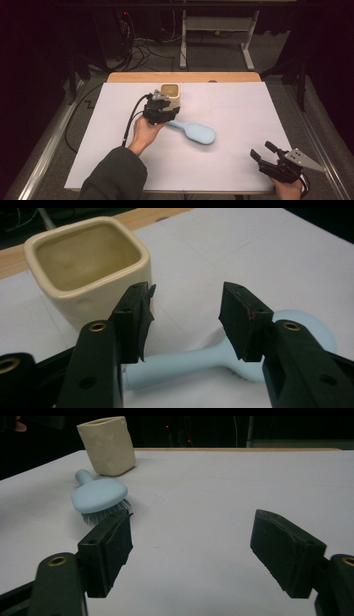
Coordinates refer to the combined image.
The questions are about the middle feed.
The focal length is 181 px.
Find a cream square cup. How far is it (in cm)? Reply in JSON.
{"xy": [89, 266], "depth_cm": 19.4}
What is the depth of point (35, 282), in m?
0.257
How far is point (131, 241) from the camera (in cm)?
15.6
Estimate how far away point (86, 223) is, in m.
0.165
